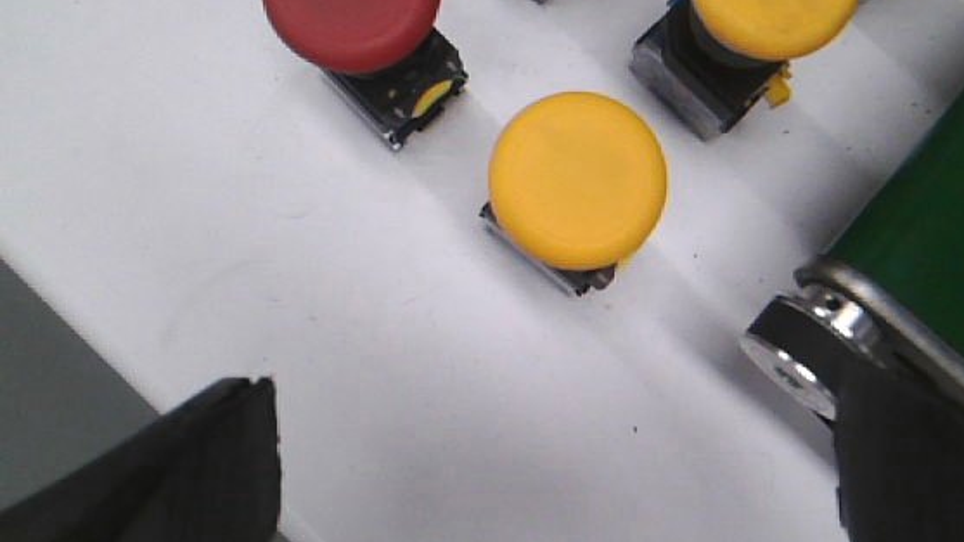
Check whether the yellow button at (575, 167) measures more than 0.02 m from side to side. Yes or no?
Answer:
Yes.
